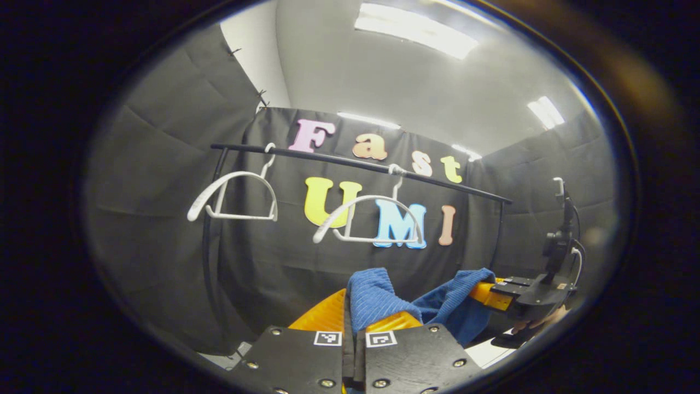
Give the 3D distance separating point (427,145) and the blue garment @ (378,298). approximately 1.29 m
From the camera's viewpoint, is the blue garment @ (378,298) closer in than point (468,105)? yes
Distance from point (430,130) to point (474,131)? approximately 0.74 m
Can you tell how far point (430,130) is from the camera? approximately 2.40 m
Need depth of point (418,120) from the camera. approximately 2.28 m
